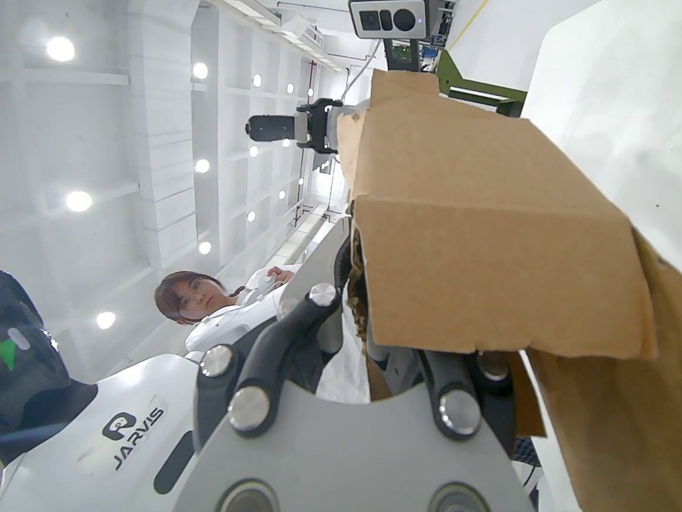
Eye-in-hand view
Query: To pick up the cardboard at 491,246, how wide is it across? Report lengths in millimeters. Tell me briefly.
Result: The cardboard at 491,246 measures 68mm across.
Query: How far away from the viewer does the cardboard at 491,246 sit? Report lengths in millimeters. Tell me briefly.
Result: The distance between the lens and the cardboard at 491,246 is 68mm.
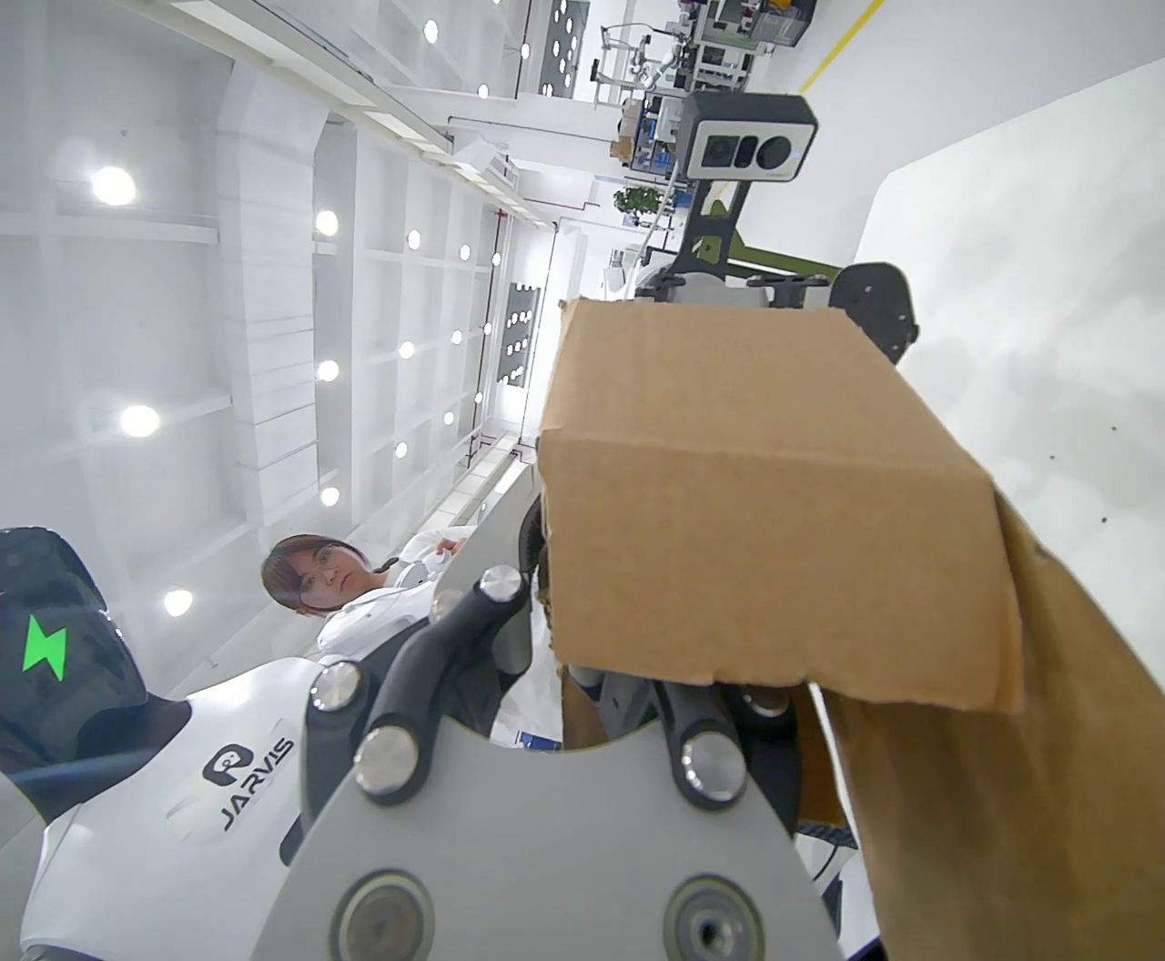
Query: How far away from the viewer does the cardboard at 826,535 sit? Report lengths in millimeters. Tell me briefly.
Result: The distance between the lens and the cardboard at 826,535 is 66mm.
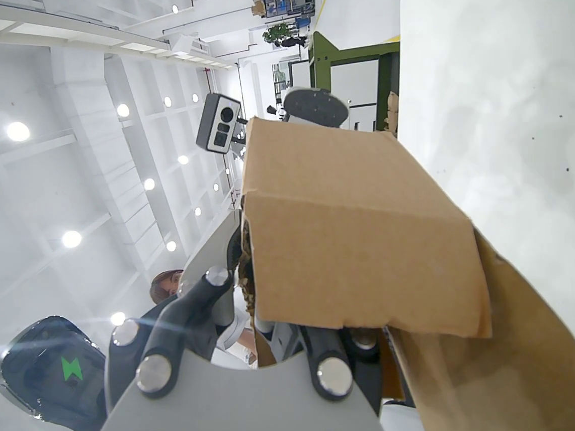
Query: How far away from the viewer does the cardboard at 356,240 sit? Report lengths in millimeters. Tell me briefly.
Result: The distance between the lens and the cardboard at 356,240 is 69mm.
